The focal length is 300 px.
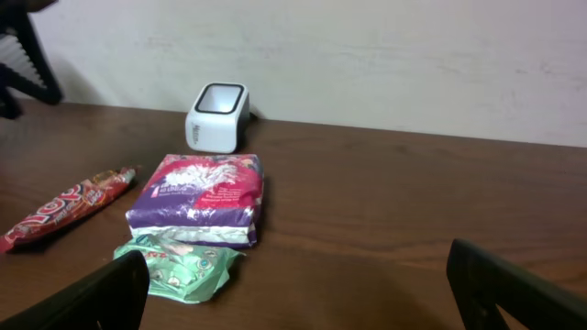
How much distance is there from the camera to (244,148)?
0.521m

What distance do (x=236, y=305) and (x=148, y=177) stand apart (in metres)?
0.262

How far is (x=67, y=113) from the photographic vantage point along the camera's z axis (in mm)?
653

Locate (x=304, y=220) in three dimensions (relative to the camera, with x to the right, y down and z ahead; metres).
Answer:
(0.017, 0.069, 0.365)

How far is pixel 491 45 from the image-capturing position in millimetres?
500

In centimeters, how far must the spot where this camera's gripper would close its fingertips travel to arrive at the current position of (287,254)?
23.2

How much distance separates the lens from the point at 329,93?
59.0 centimetres

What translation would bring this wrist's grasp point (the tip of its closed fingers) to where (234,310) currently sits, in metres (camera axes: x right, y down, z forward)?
(-0.050, 0.095, 0.167)

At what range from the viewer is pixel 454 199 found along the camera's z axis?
40.8 cm

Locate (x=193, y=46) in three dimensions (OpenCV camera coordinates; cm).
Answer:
(-19.3, -23.5, 59.2)

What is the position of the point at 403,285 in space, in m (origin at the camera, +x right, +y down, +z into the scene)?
(0.109, 0.118, 0.288)

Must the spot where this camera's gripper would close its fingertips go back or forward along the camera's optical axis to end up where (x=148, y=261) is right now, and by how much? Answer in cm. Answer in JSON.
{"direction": "forward", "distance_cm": 16.4}

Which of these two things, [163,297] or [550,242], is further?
[550,242]

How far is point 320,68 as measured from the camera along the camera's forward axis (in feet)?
1.868

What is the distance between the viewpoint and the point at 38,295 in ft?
0.889

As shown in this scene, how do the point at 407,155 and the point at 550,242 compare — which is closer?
the point at 550,242

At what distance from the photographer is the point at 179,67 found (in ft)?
2.028

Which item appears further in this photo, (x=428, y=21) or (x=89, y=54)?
(x=89, y=54)

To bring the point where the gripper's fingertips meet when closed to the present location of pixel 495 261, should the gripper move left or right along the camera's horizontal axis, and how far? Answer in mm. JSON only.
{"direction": "right", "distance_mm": 53}

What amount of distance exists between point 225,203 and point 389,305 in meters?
0.182

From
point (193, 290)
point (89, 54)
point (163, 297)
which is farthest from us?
point (89, 54)

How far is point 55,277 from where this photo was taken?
28.8 cm

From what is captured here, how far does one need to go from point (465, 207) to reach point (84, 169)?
0.555 metres

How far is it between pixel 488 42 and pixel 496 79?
68mm

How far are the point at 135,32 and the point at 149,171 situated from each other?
33.0 centimetres

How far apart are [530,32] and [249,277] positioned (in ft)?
1.886

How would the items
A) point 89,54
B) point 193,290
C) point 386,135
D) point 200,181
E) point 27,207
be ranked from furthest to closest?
1. point 89,54
2. point 386,135
3. point 27,207
4. point 200,181
5. point 193,290
